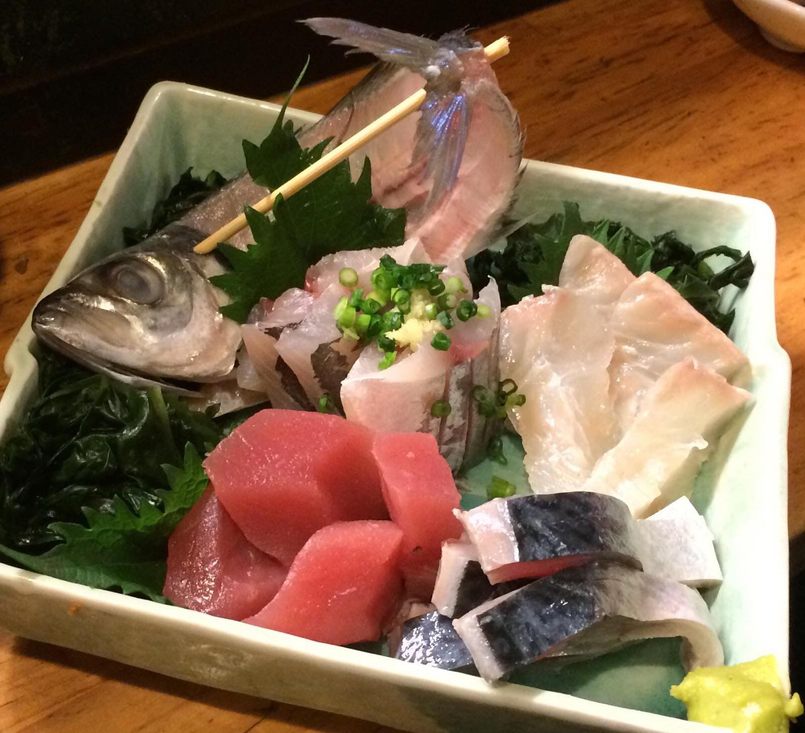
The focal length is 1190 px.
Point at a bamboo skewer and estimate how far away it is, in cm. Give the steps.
Location: (335, 157)
Edges: (196, 251), (507, 38)
Size in pixels = √((507 - 196)² + (251 - 38)²) = 377 px
Actual size ≈ 12.2 cm
Depth = focal length × actual size / size in pixels = 1190 × 12.2 / 377 = 38.5 cm
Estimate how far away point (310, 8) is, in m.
0.498
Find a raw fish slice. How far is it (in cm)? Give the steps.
Location: (586, 620)
Edges: (456, 628), (707, 611)
Size in pixels = √((707 - 456)² + (628 - 611)²) = 252 px
Actual size ≈ 6.8 cm
Depth = focal length × actual size / size in pixels = 1190 × 6.8 / 252 = 32.1 cm
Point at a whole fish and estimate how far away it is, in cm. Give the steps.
Location: (415, 167)
Edges: (64, 352), (499, 91)
Size in pixels = √((499 - 64)² + (352 - 91)²) = 507 px
Actual size ≈ 16.6 cm
Depth = focal length × actual size / size in pixels = 1190 × 16.6 / 507 = 39.0 cm
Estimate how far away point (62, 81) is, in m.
0.459
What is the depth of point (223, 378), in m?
0.396
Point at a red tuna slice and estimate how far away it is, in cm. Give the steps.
Location: (295, 477)
Edges: (213, 482), (377, 472)
Size in pixels = √((377 - 213)² + (482 - 472)²) = 164 px
Actual size ≈ 4.8 cm
Depth = focal length × actual size / size in pixels = 1190 × 4.8 / 164 = 34.8 cm
